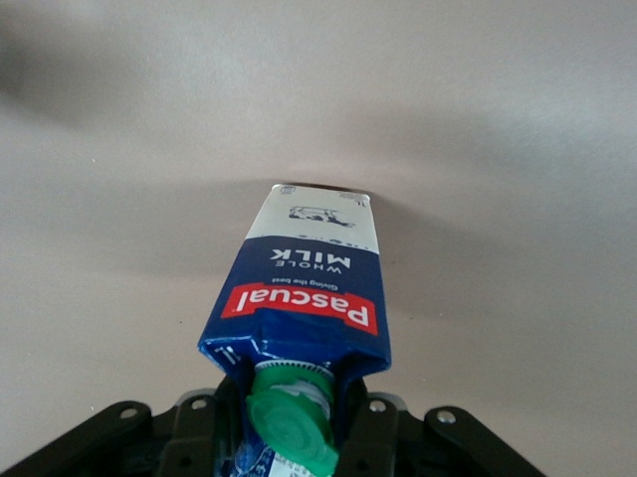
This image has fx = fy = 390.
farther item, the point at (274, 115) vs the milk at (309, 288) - The point at (274, 115)
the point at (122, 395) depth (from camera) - 15.8 inches
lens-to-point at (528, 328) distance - 13.9 inches
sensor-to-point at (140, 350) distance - 15.0 inches
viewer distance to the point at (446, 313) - 13.8 inches
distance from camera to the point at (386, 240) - 13.0 inches
